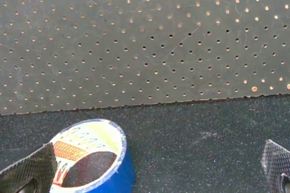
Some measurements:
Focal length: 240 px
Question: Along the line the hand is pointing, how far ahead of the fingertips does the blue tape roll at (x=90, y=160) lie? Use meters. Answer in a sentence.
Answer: Moving straight along its axis, the tool tip reaches the level of the blue tape roll at (x=90, y=160) after 0.121 meters.

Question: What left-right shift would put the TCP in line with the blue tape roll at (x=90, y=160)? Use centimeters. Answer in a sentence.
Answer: Lining my fingers up with the blue tape roll at (x=90, y=160) takes a sideways move of 8.4 centimeters left.

